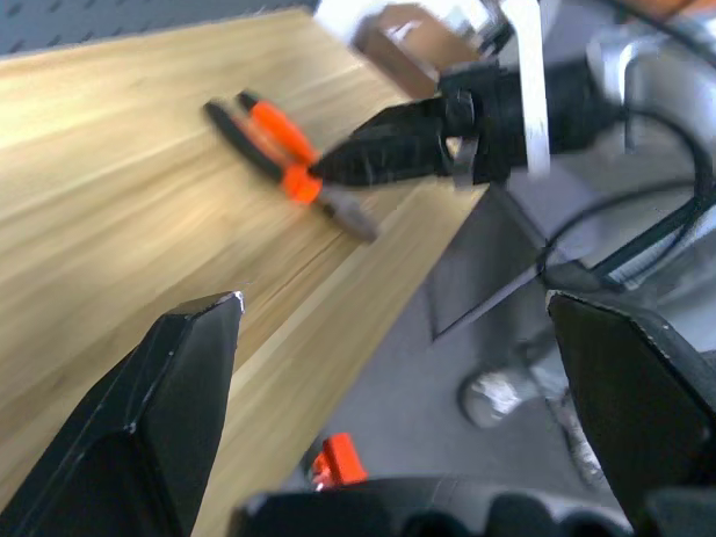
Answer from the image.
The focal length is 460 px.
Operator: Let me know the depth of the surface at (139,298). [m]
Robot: Approx. 0.232 m
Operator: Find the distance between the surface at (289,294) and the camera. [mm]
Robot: Approx. 283 mm
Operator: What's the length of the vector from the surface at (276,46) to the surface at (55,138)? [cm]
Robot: Approx. 23.4 cm
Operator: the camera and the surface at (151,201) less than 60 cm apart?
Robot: Yes
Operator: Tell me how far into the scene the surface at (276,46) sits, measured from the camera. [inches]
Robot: Approx. 16.6 in
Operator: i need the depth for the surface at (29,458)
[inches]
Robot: Approx. 7.0 in
